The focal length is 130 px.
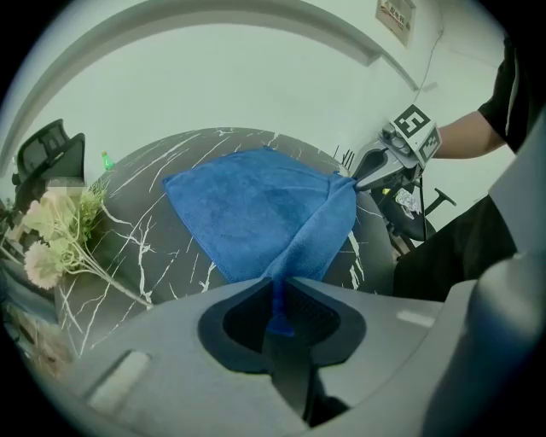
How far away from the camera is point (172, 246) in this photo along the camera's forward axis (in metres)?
0.135

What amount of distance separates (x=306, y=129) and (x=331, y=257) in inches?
42.09

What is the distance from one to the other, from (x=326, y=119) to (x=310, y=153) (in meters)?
0.799

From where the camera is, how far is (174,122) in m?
0.594

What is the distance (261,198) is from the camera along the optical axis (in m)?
0.208

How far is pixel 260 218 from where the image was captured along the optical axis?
18.0 centimetres

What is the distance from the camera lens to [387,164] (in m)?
0.187

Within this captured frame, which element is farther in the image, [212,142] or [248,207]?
[212,142]

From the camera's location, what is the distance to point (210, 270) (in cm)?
12.7

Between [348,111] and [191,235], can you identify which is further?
[348,111]

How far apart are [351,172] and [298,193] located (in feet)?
0.444

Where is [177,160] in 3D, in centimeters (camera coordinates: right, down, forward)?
(-25.5, -14.5, 27.1)

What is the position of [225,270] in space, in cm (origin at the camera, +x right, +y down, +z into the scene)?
(-5.4, 5.9, 12.9)

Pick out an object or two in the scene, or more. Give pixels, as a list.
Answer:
- small wall sign [395,14]

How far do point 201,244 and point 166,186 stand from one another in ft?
0.519

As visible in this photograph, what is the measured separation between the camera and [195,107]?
0.582 m

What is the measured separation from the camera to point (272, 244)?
0.516ft
